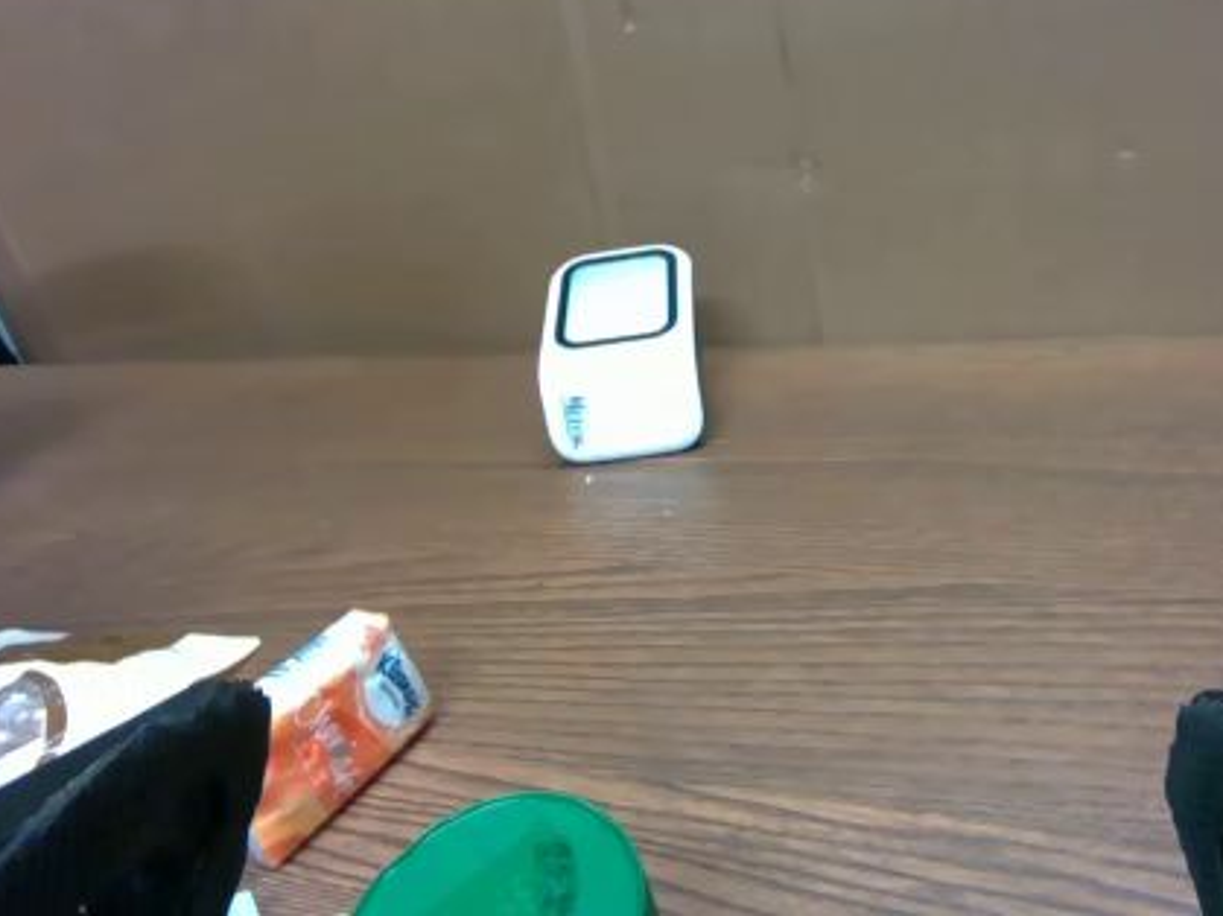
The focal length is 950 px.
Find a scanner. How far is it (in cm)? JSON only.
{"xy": [623, 354], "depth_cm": 52.7}
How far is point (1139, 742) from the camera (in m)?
0.312
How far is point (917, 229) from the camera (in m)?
0.597
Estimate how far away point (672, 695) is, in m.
0.366
